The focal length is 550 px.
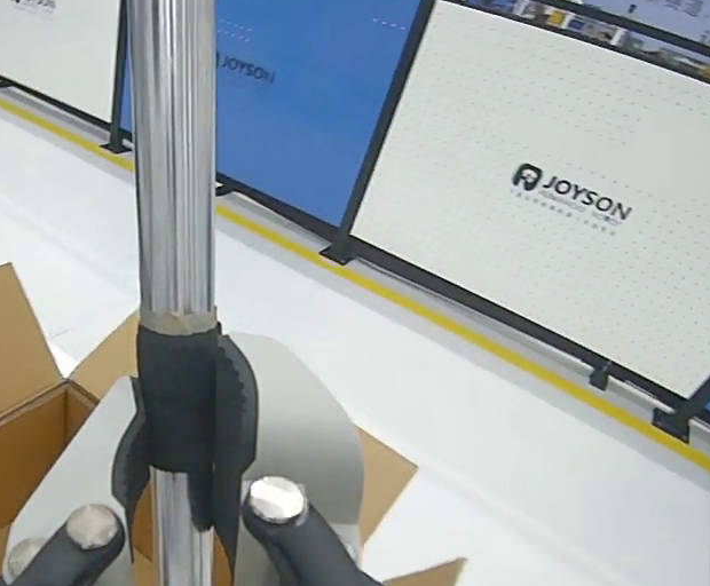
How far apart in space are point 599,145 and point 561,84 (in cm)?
24.7

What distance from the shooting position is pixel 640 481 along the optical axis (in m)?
1.981

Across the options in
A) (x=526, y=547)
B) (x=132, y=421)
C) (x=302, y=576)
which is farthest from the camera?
(x=526, y=547)

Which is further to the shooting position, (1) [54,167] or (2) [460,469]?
(1) [54,167]

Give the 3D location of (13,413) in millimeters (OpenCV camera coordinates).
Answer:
(-288, 107, 414)

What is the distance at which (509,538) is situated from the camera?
1.567 meters

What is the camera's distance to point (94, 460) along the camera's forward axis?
91 millimetres

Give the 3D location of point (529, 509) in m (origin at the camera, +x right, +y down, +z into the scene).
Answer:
(0.485, 0.635, 1.686)

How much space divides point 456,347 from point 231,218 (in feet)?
3.771

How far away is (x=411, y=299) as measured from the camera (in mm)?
2481

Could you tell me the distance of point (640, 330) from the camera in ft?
7.604

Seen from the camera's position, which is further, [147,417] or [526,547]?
[526,547]

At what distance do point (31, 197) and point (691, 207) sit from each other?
2.465m

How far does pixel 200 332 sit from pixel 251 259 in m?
2.286

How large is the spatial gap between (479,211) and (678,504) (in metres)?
1.207

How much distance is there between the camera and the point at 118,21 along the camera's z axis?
2.742m

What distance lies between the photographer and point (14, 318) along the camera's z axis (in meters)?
0.425

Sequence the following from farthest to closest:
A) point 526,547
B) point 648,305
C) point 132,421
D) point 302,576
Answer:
point 648,305 > point 526,547 > point 132,421 > point 302,576

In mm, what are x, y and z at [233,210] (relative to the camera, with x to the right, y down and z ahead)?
(-591, -368, 2694)

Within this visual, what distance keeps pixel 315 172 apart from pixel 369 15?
67.2 centimetres

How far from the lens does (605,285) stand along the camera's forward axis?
2.323 m

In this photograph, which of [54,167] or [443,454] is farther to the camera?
[54,167]

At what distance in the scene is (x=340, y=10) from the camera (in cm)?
239.0
